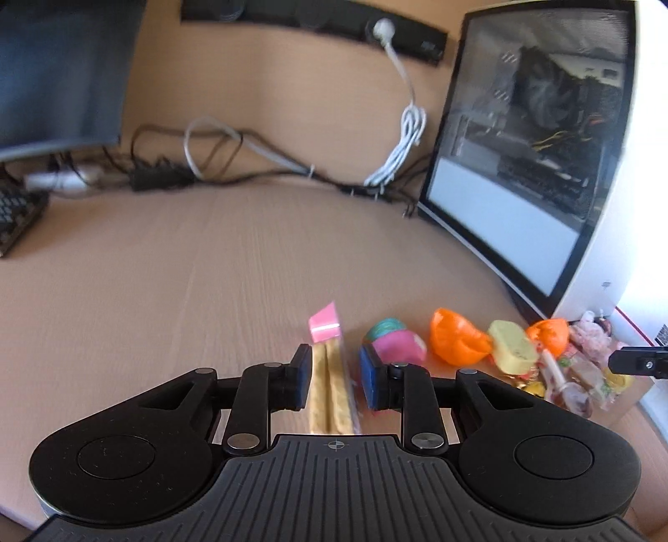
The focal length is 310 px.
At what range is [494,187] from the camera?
40.8cm

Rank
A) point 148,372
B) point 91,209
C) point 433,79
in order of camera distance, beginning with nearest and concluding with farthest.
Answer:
point 148,372 < point 91,209 < point 433,79

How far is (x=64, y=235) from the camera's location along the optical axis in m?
0.313

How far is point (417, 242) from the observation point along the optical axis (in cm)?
50.1

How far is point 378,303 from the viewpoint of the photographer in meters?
0.339

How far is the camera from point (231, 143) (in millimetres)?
520

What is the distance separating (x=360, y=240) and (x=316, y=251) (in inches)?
3.33

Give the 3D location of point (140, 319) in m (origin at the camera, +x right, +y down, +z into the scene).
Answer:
(-0.169, 0.032, 0.240)

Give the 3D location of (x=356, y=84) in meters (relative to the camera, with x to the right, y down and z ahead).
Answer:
(0.046, -0.369, 0.503)

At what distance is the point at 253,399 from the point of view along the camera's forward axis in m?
0.080

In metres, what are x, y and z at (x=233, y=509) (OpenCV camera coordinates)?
(-0.017, 0.039, 0.042)

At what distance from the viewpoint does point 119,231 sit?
354 millimetres

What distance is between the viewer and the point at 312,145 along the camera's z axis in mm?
558

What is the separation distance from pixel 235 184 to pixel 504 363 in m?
0.530

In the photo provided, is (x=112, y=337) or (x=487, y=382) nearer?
(x=487, y=382)

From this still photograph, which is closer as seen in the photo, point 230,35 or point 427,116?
point 230,35

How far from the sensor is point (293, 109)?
511mm

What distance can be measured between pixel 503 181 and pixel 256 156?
1.401ft

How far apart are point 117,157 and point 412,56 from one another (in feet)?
1.970

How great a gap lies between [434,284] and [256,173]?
0.384m

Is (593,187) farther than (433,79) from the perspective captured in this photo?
No

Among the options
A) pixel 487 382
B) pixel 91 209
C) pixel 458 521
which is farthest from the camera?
pixel 91 209

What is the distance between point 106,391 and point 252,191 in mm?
439
